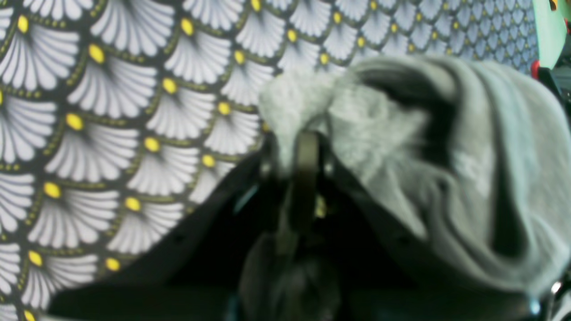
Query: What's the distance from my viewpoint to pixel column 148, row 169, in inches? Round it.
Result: 4 inches
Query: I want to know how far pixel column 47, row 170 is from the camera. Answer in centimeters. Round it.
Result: 9 centimeters
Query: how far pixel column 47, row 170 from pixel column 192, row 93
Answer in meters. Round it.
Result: 0.06 meters
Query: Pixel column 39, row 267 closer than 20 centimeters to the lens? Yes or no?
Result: yes
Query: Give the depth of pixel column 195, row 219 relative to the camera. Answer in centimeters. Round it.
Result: 7 centimeters
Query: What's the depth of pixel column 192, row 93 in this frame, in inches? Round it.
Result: 4 inches
